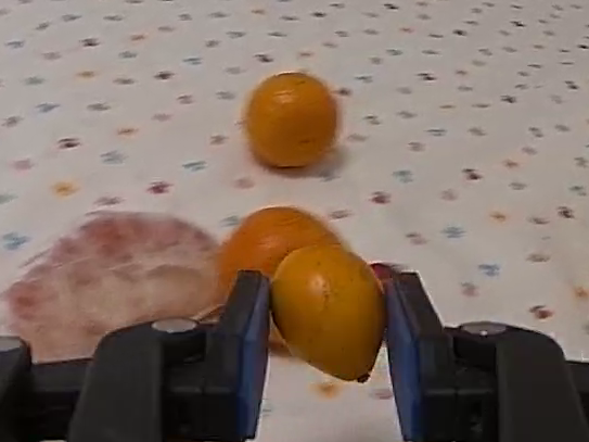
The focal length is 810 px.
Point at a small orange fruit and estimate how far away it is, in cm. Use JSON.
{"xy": [289, 112], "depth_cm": 31.8}
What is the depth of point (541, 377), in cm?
9.1
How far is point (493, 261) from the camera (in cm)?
30.9
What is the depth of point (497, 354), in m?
0.102
